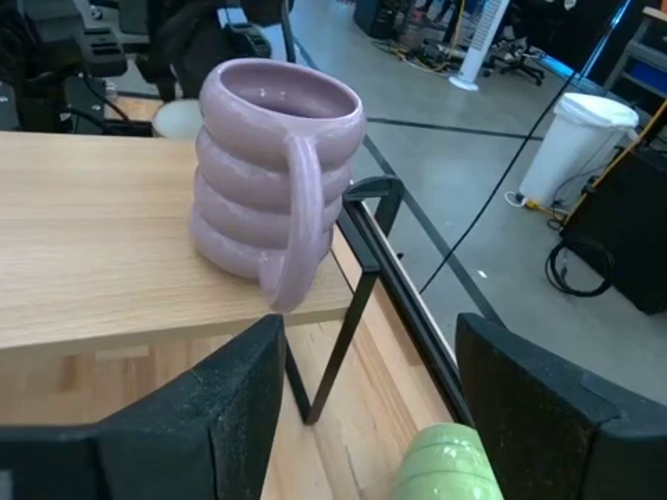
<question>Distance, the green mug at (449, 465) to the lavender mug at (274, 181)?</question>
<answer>0.219 meters</answer>
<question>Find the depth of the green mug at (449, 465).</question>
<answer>0.295 meters</answer>
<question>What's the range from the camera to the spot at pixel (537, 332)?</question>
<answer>1.938 meters</answer>
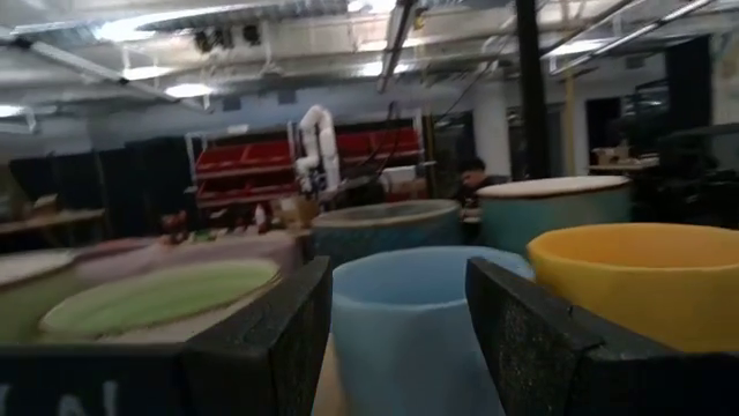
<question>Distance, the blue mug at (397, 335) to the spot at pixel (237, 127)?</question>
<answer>5.231 meters</answer>
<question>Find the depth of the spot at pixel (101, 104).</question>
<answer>4.516 meters</answer>
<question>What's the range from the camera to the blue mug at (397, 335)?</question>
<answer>0.122 meters</answer>
